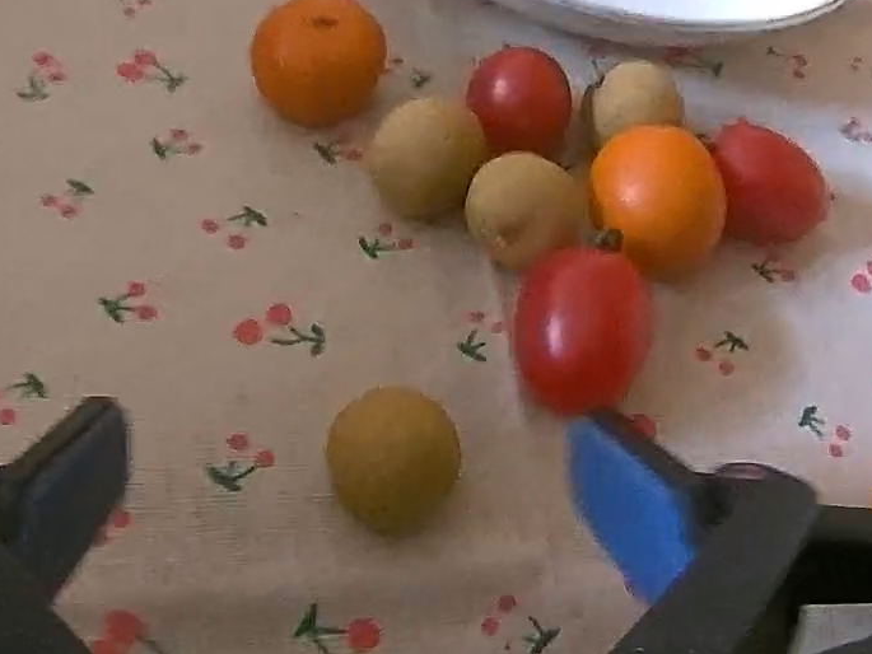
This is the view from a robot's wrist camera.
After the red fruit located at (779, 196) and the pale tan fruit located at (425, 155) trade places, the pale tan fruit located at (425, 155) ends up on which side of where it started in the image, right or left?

Right

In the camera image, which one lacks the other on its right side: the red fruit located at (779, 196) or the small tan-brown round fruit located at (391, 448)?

The red fruit

